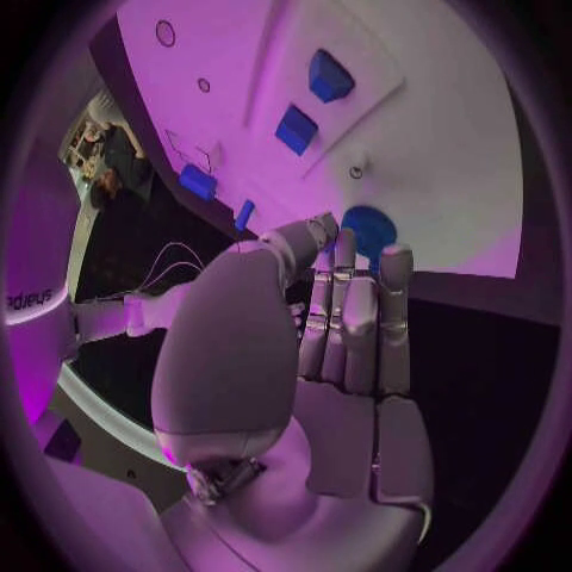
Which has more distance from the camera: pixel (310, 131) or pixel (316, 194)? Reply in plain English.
Farther: pixel (316, 194)
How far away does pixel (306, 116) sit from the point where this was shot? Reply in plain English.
I'd estimate 3.2 in.
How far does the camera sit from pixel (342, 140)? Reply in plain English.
Roughly 3.6 in.
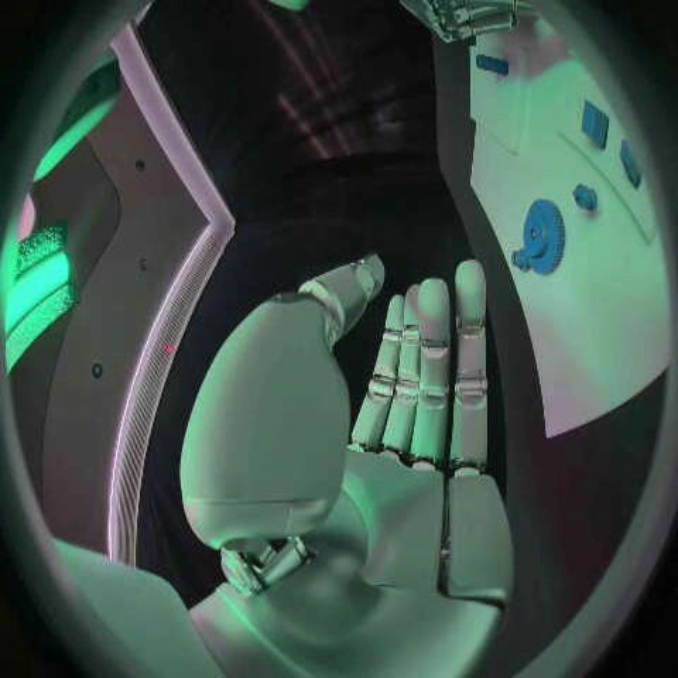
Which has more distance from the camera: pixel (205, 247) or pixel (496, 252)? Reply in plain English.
Farther: pixel (205, 247)
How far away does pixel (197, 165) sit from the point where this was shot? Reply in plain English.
I'd estimate 40.7 in.
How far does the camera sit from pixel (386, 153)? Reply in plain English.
Roughly 39.9 in.
